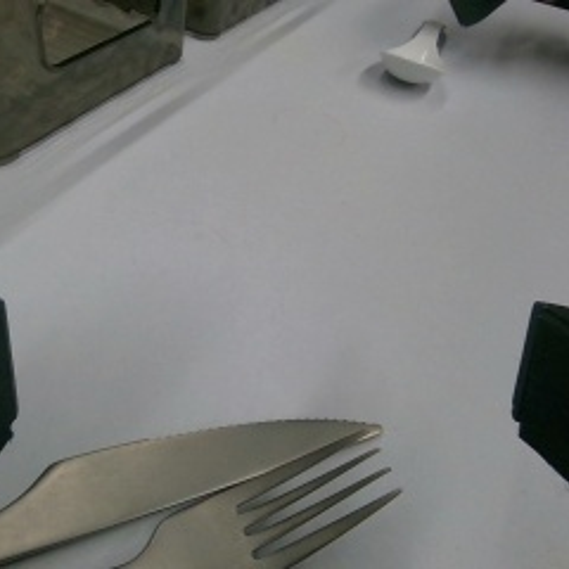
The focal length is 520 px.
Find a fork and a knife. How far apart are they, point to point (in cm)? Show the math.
Fork: at (219, 534), depth: about 13.4 cm
Knife: at (107, 487), depth: about 13.9 cm
Gap across the image: about 3.2 cm
Depth gap = 13.9 - 13.4 = 0.5 cm
Total distance = sqrt(gap across the image^2 + depth gap^2) = sqrt(3.2^2 + 0.5^2) = 3.2 cm
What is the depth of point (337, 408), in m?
0.17
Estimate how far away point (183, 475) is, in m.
0.14
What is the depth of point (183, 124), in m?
0.27
